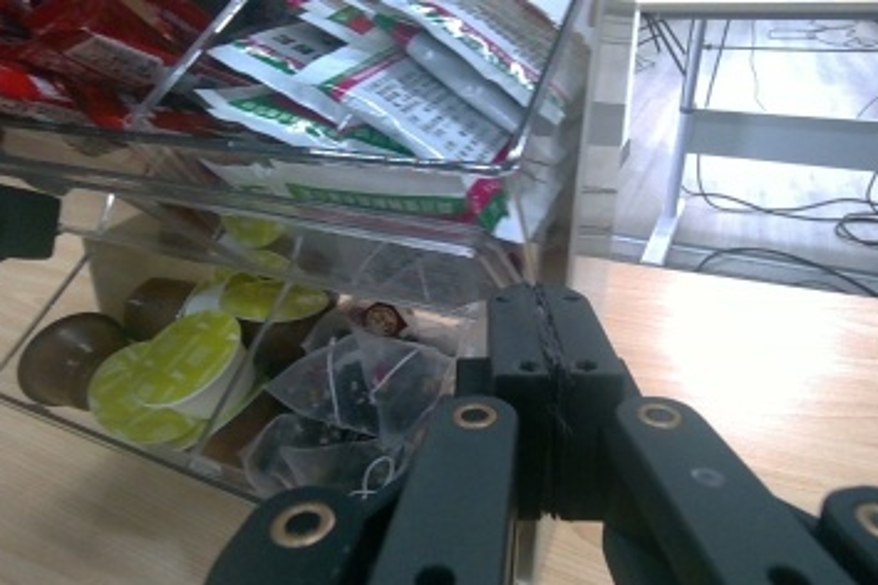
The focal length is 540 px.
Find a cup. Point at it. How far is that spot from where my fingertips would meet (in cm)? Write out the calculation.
Where the fingertips would meet: pixel (530, 328), depth ≈ 11.2 cm
Cup: pixel (78, 340), depth ≈ 27.1 cm
Forward = object depth − fingertip depth = 27.1 − 11.2 = 15.9 cm
Right of the fingertips ≈ -21.6 cm
Down from the fingertips ≈ 1.6 cm
Straight-line distance = √(forward² + right² + down²) = √(15.9² + (-21.6)² + 1.6²) = 26.9 cm
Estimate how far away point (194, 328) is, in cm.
25.6
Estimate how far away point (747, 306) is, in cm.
41.6
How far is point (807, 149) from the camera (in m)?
1.563
